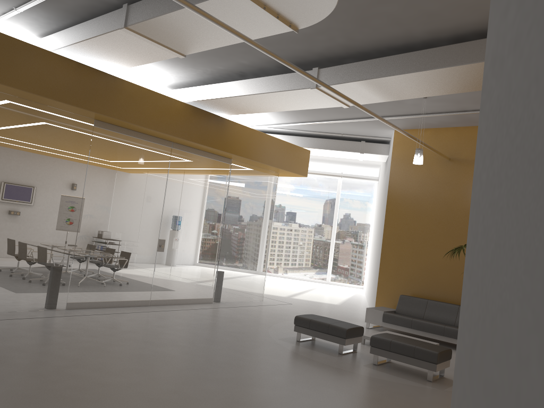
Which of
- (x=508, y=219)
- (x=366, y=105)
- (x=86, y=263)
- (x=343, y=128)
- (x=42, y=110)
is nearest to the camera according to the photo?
(x=508, y=219)

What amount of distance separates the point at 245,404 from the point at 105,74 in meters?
5.72

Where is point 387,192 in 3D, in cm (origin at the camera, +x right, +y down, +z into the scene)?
(272, -27, 1108)

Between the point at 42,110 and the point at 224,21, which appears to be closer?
the point at 224,21

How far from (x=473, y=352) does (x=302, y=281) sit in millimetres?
16473

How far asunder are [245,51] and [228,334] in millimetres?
4531

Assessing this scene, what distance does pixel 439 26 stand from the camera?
19.2 ft

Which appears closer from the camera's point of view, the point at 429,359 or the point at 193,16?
the point at 193,16

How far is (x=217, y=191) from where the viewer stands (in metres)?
10.5

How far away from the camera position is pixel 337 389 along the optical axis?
5.46 m

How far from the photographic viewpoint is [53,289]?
7.77m

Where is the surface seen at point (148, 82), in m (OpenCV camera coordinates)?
(-2.57, -2.52, 9.80)

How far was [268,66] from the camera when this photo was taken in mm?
7970

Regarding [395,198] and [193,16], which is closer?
[193,16]

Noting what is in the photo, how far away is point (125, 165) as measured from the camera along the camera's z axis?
8695 millimetres

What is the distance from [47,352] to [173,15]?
422 cm

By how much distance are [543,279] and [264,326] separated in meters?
7.21

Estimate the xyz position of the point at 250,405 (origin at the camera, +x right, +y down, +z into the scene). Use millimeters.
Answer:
(-211, 1975, 4627)

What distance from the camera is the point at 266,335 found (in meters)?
7.92

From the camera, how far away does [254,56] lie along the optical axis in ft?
24.9

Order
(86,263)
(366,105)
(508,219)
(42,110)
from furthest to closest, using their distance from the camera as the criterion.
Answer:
(366,105), (86,263), (42,110), (508,219)

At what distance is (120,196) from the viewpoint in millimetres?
8651

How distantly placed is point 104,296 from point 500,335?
24.9 ft
